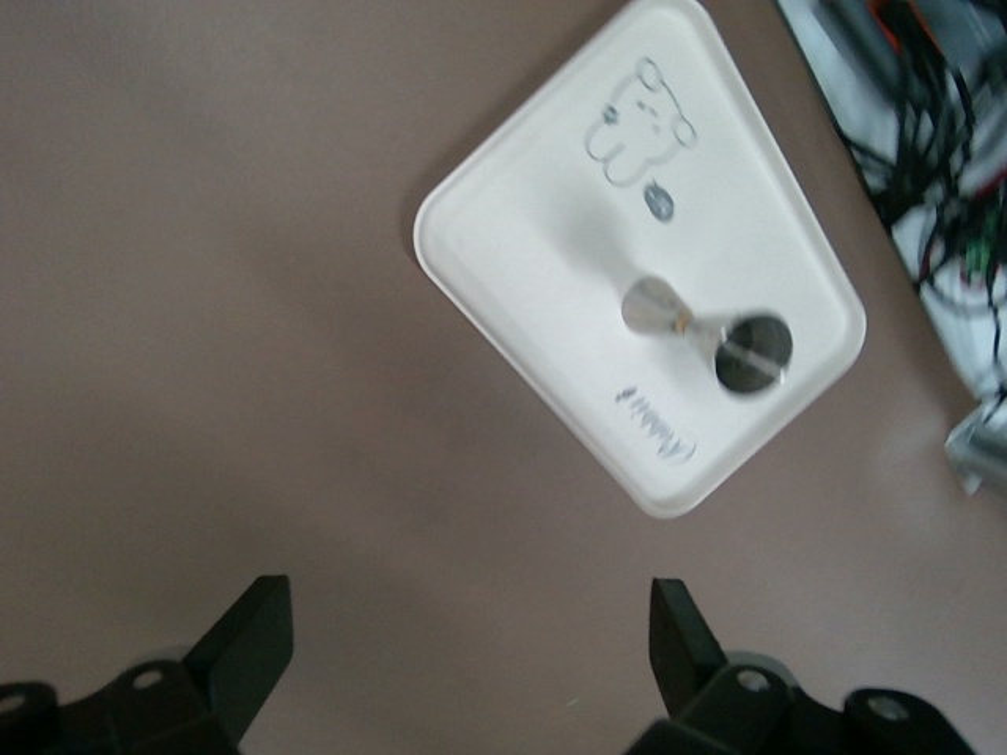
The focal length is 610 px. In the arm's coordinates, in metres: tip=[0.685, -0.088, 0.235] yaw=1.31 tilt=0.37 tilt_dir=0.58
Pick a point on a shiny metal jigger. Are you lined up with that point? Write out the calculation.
Shiny metal jigger: pixel (749, 345)
Spot straight below the gripper: (383, 366)
Error right in the picture ≈ 0.178 m
Error up in the picture ≈ 0.026 m
Picture right, in the arm's axes = (cos(yaw), sin(yaw)) = (cos(1.31), sin(1.31)) = (0.258, 0.966)
Picture up, in the arm's axes = (-sin(yaw), cos(yaw)) = (-0.966, 0.258)
Move = error right × picture right + error up × picture up = 0.178 × (0.258, 0.966) + 0.026 × (-0.966, 0.258) = (0.021, 0.179) m
New position = tip + move = (0.685, -0.088) + (0.021, 0.179) = (0.706, 0.091) m
Length of the move = √(0.021² + 0.179²) = 0.180 m
Lined up (within 0.02 m)? 0.180 ≥ 0.02, so no
